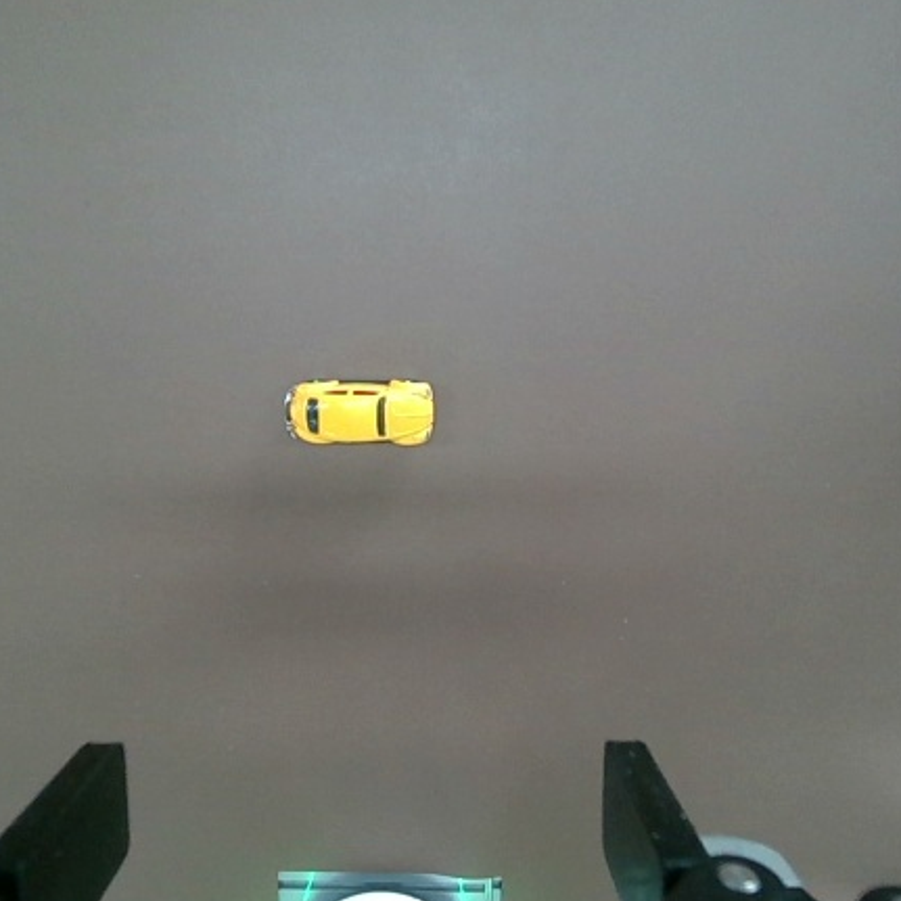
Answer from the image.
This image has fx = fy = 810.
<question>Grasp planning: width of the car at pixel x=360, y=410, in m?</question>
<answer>0.042</answer>
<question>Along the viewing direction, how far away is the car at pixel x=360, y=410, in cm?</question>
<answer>58.3</answer>
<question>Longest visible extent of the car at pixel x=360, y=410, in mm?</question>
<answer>108</answer>
